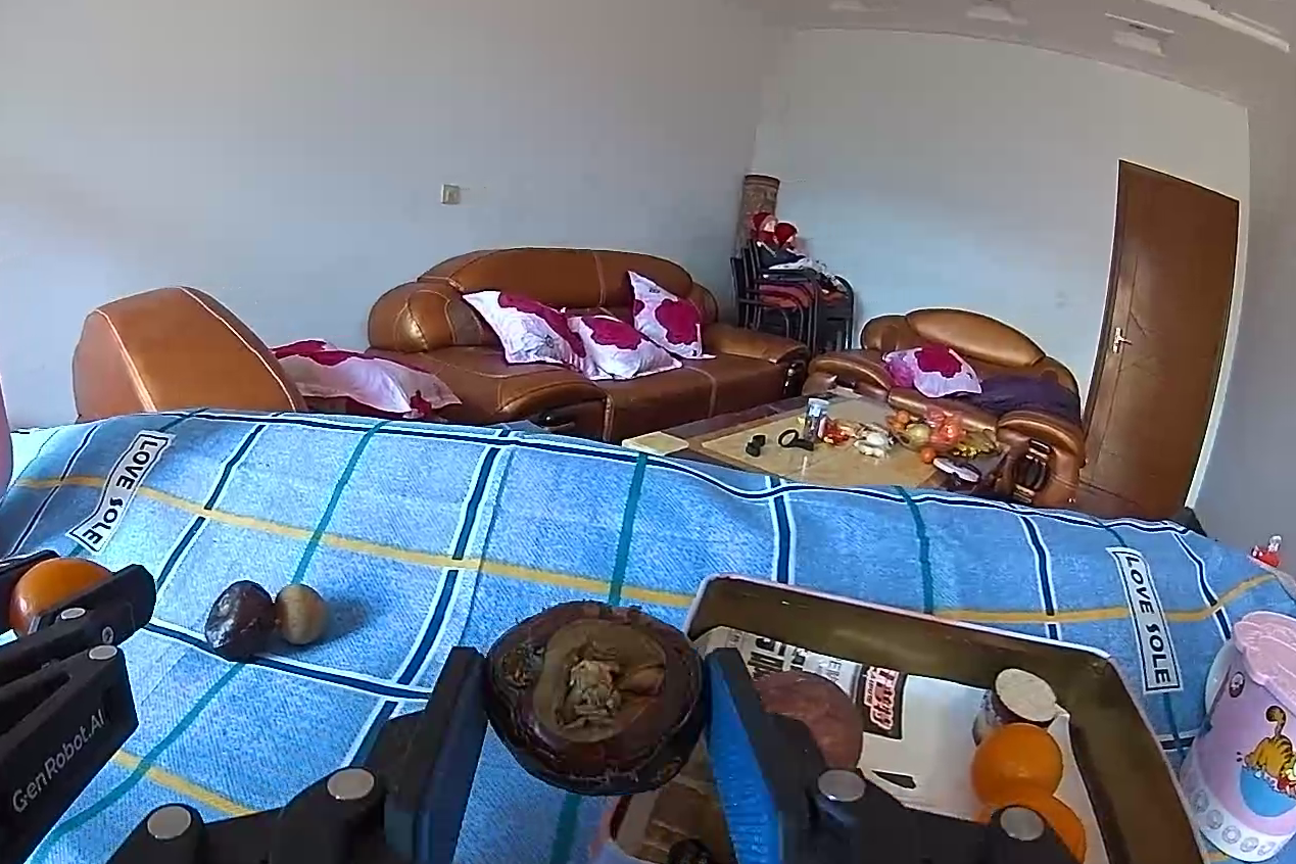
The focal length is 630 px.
the dark brown wrinkled fruit @ 595,699_width ... 3.7 cm
less depth (the dark brown round fruit @ 812,699 vs the dark brown wrinkled fruit @ 595,699) ... The dark brown wrinkled fruit
